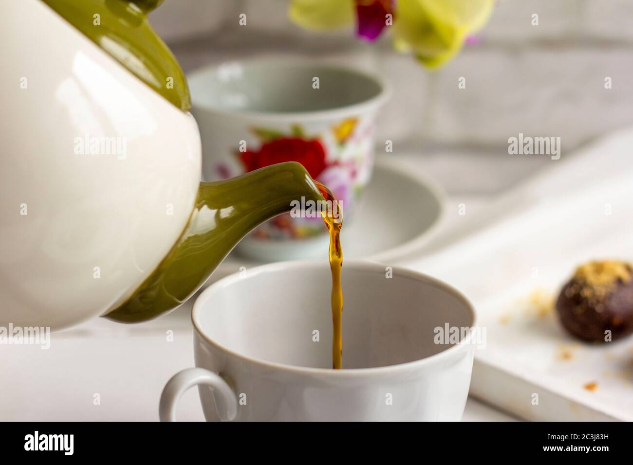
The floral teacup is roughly 9.0 centimeters across.
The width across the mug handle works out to 2.1 centimeters.
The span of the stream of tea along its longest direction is 5.9 centimeters.
